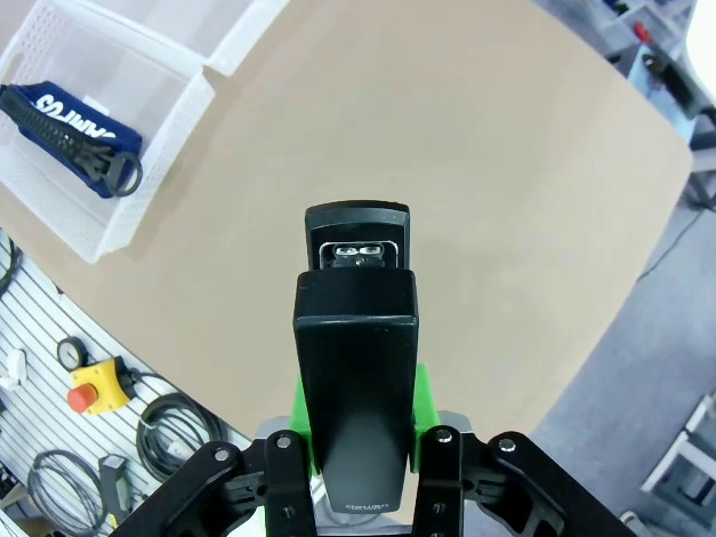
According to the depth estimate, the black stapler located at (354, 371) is ten centimetres from the camera.
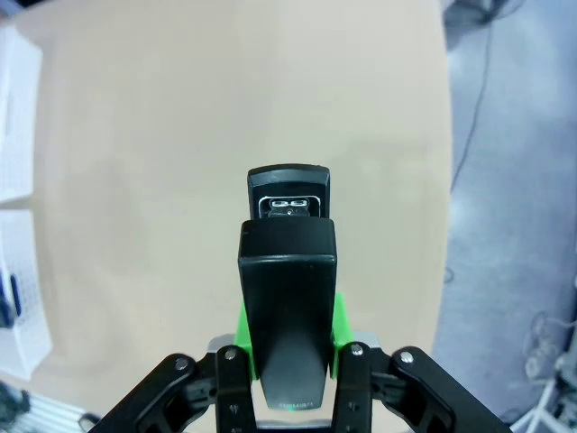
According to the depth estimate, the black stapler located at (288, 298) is ten centimetres from the camera.
